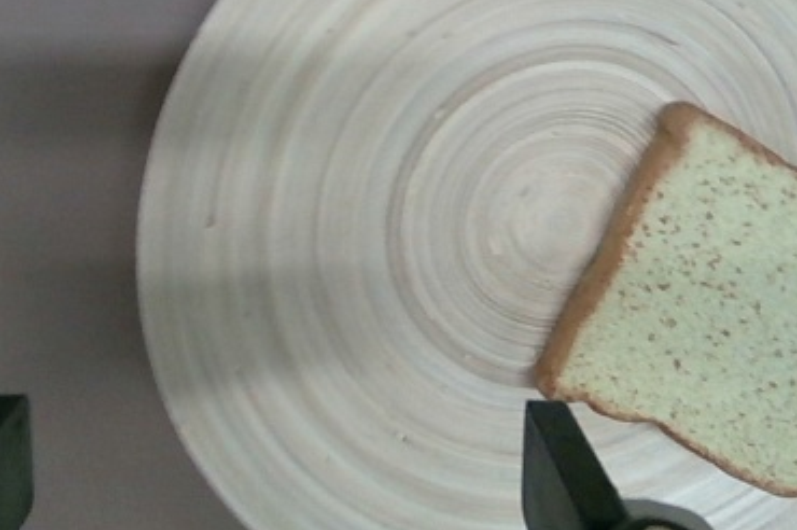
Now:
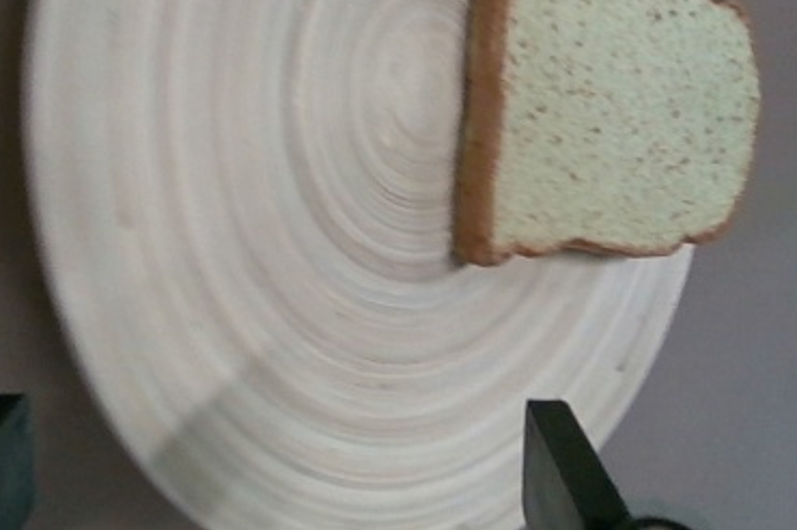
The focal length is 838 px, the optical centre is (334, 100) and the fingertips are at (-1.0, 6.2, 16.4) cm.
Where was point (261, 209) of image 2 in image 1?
[341, 256]
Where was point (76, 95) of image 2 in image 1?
[191, 129]
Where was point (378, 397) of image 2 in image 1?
[397, 446]
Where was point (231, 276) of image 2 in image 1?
[295, 295]
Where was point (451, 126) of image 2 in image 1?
[575, 262]
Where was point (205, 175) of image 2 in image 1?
[297, 214]
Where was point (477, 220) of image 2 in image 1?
[553, 354]
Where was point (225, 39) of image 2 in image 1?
[349, 121]
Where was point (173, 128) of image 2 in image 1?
[277, 172]
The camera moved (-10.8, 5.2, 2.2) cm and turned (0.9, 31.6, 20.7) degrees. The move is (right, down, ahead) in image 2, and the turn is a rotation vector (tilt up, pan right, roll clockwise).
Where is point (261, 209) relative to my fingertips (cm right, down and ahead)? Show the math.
In image 1: (341, 256)
Lens distortion: small
Corrected for the turn = (341, 256) rotated by (-0.9, -31.6, -20.7) degrees = (-88, 371)
Parallax in x = -88 - 261 = -349 px
Pixels from centre = -88 - 334 = -422 px
Depth = (focal length · move right - pixels from centre · move ahead) / parallax = (838 · (-10.8) - (-422) · 2.2) / (-349) = (-9050.4 - (-928.4)) / (-349) = -8122 / (-349) = 23.3 cm
Right of the camera = (x - centre x) · depth / focal length = (261 - 334) · 23.3 / 838 = -2.0 cm
Down from the camera = (y - centre y) · depth / focal length = (209 - 100) · 23.3 / 838 = 3.0 cm
From the fingertips = (right, down, depth) - fingertips = (-2.0, 3.0, 23.3) - (-1.0, 6.2, 16.4) = (-1.0, -3.2, 6.9) cm
Would closing now pinch that exact spot? no
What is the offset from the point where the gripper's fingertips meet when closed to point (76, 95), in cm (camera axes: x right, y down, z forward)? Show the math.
In image 1: (191, 129)
Lens distortion: small
Corrected for the turn = (191, 129) rotated by (-0.9, -31.6, -20.7) degrees = (-356, 318)
Parallax in x = -356 - 76 = -432 px
Pixels from centre = -356 - 334 = -690 px
Depth = (focal length · move right - pixels from centre · move ahead) / parallax = (838 · (-10.8) - (-690) · 2.2) / (-432) = (-9050.4 - (-1518)) / (-432) = -7532.4 / (-432) = 17.4 cm
Right of the camera = (x - centre x) · depth / focal length = (76 - 334) · 17.4 / 838 = -5.4 cm
Down from the camera = (y - centre y) · depth / focal length = (95 - 100) · 17.4 / 838 = -0.1 cm
From the fingertips = (right, down, depth) - fingertips = (-5.4, -0.1, 17.4) - (-1.0, 6.2, 16.4) = (-4.4, -6.3, 1.0) cm
Would closing now pinch that exact spot? no
